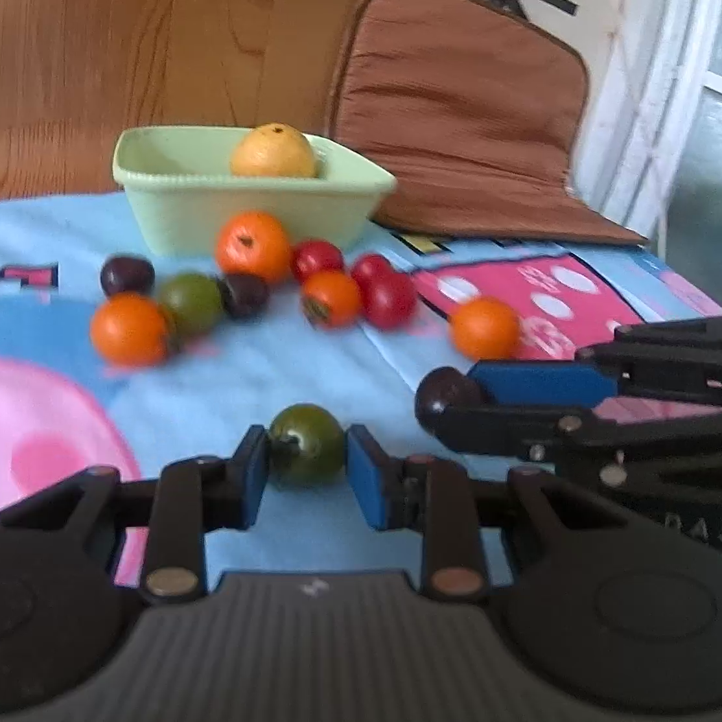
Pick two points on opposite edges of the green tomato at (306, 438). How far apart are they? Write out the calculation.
Actual size ≈ 2.6 cm
Opposite edges: (304, 404), (310, 483)
Size in pixels = √((310 − 304)² + (483 − 404)²) = 79 px
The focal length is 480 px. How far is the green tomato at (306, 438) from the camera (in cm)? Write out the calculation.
Depth = focal length × actual size ÷ size in pixels = 480 × 2.6 ÷ 79 = 15.8 cm
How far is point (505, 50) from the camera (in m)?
0.441
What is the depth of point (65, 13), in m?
0.287
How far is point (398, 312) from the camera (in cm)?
23.5
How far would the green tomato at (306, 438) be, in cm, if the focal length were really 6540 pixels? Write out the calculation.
Depth = focal length × actual size ÷ size in pixels = 6540 × 2.6 ÷ 79 = 215.2 cm
